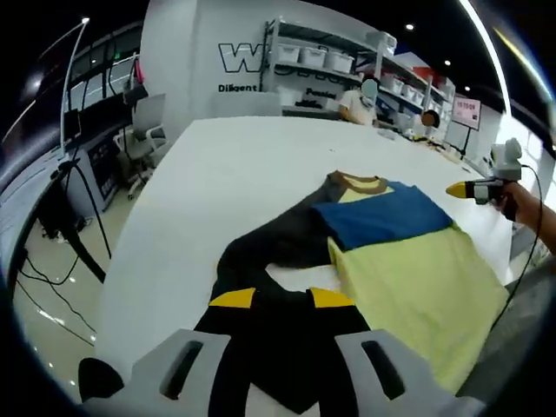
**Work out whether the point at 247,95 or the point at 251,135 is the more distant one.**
The point at 247,95

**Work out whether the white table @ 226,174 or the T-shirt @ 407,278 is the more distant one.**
The white table

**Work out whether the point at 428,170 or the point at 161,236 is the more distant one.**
The point at 428,170

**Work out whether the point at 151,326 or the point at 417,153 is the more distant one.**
The point at 417,153

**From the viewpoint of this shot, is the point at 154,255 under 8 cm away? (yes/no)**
No

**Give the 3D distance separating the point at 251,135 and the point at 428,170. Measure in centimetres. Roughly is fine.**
69 cm

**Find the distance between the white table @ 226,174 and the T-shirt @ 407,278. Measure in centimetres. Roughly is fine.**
35 cm

